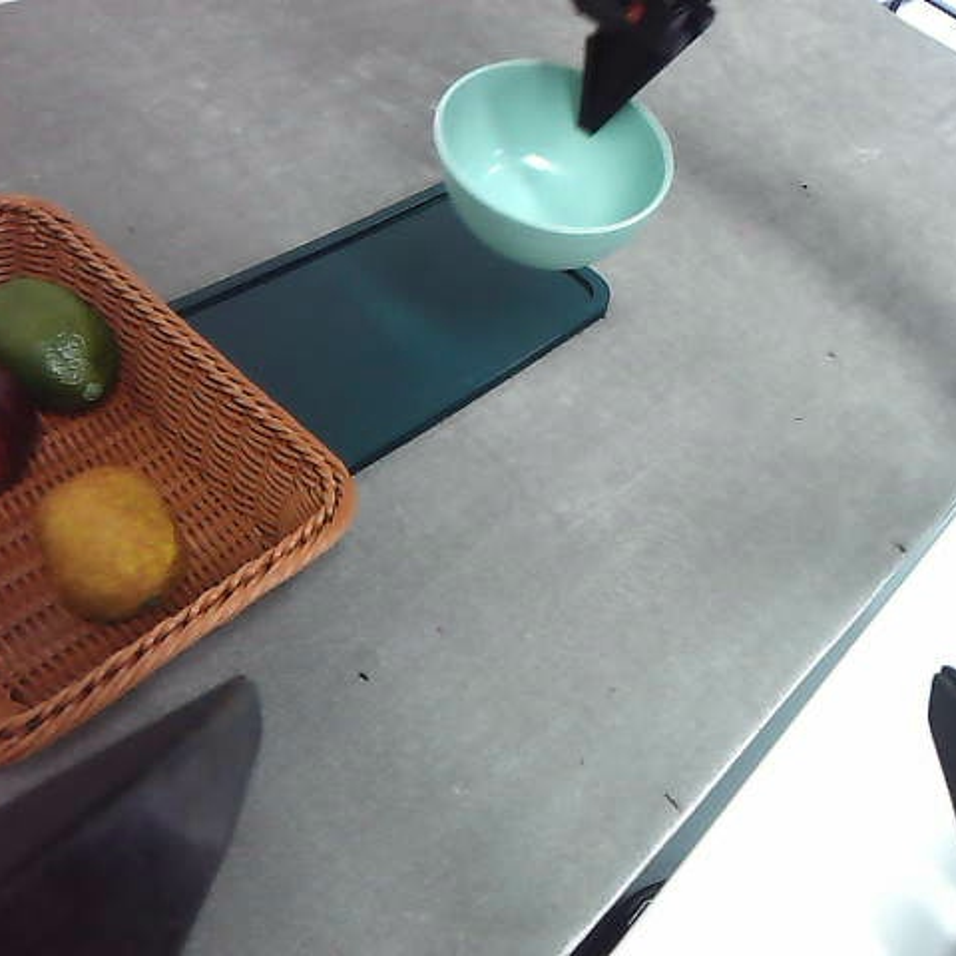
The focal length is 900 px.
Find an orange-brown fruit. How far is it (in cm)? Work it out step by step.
Position in the image: (106, 544)
Edge pixels: (77, 474), (142, 606)
Size in pixels = sqrt((142 - 77)^2 + (606 - 474)^2) = 147 px
True size ≈ 6.8 cm
Distance = focal length * true size / size in pixels = 900 * 6.8 / 147 = 41.6 cm
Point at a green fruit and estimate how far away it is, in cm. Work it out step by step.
Position in the image: (46, 343)
Edge pixels: (15, 375), (87, 303)
Size in pixels = sqrt((87 - 15)^2 + (375 - 303)^2) = 102 px
True size ≈ 5.0 cm
Distance = focal length * true size / size in pixels = 900 * 5.0 / 102 = 44.1 cm
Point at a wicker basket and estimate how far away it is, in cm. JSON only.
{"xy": [247, 429], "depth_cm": 44.6}
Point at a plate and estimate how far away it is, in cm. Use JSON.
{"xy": [385, 331], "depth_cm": 57.4}
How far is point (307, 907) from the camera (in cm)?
37.4
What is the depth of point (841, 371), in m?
0.638
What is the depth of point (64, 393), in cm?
45.6
